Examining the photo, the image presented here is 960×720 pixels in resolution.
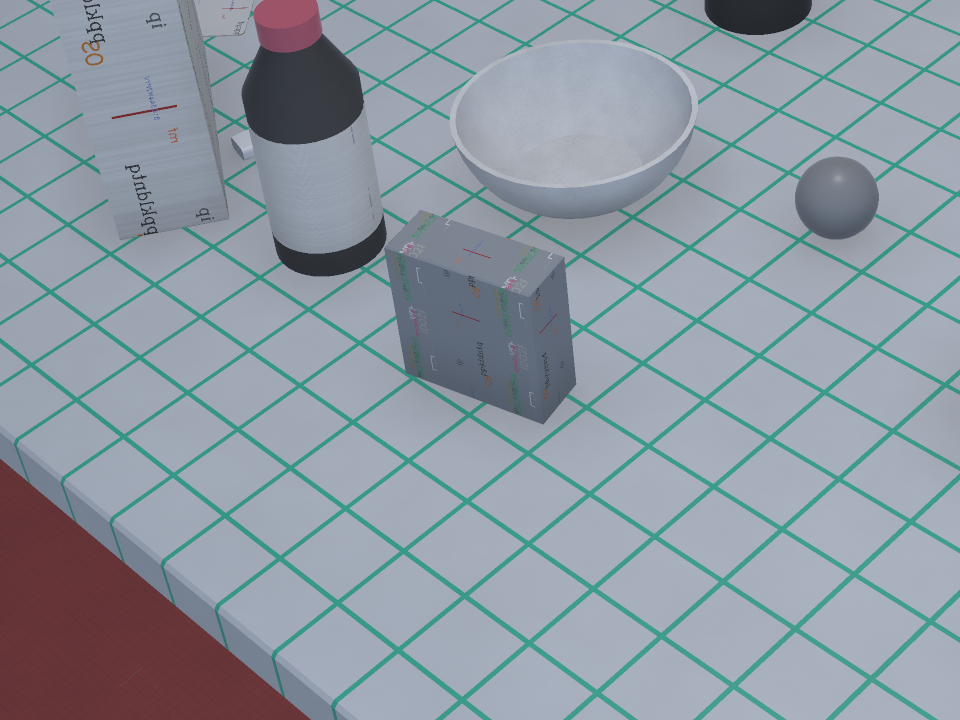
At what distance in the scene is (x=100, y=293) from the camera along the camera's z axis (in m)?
0.985

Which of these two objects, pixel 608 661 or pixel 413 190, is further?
pixel 413 190

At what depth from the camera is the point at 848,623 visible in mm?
788

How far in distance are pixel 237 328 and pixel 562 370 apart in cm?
17.1

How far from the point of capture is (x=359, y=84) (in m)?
0.930

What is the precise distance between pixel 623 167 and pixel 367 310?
0.158 m

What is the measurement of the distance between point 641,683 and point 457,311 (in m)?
0.189

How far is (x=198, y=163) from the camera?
0.991 metres

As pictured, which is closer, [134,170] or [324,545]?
[324,545]

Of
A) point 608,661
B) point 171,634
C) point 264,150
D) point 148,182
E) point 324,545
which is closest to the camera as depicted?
point 608,661

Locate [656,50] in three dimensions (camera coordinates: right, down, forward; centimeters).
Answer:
(9.7, -17.1, 109.0)

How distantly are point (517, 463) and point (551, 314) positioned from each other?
0.068 m

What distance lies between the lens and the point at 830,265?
945 millimetres

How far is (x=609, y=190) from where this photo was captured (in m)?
0.942

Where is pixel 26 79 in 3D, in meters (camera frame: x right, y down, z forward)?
(-0.260, -0.161, 1.133)

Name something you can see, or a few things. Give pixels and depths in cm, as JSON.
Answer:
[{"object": "box", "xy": [482, 315], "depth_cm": 85.9}, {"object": "ball", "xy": [836, 198], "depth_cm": 93.1}]

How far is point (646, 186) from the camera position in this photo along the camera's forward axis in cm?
95.5

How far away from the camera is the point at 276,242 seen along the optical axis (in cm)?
98.2
